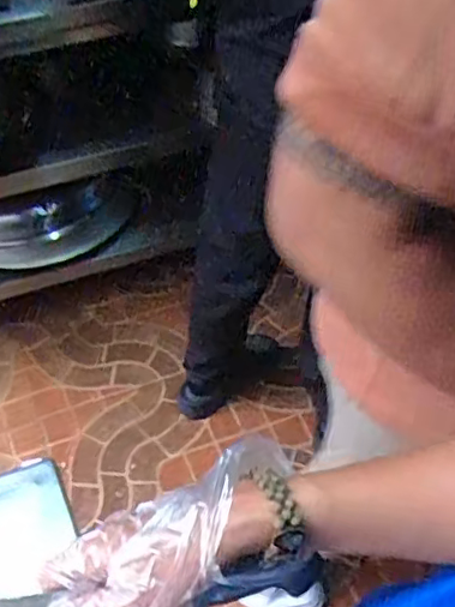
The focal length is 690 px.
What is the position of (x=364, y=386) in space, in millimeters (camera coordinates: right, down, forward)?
(126, 77, 637)

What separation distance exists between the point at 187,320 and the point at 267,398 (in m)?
0.261

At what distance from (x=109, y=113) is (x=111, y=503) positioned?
0.723 meters

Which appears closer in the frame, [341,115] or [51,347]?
[341,115]

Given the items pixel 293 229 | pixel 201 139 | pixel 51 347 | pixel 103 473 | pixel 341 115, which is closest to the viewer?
pixel 341 115

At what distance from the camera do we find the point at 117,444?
1393 millimetres

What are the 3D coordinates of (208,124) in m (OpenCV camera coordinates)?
(-0.033, -0.303, 1.177)

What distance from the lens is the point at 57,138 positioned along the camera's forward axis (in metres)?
1.206

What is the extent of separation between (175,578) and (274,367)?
114.2 cm

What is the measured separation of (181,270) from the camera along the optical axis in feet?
4.999

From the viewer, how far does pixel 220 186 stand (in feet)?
4.316

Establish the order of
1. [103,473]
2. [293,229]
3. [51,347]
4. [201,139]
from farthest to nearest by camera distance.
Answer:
1. [51,347]
2. [103,473]
3. [201,139]
4. [293,229]

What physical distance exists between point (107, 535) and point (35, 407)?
3.742ft

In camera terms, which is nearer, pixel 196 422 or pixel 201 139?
pixel 201 139

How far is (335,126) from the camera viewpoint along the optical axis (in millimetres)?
357

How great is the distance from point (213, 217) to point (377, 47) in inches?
42.27

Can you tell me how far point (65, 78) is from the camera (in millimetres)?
1071

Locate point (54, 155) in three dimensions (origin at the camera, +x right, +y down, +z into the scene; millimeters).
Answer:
(-312, -267, 1240)

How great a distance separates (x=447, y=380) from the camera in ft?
1.523

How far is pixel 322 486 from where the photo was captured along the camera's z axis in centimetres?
36.6

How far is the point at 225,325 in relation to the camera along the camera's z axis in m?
1.497

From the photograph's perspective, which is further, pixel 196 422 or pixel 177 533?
pixel 196 422

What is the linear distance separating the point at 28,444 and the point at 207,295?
50.6 centimetres
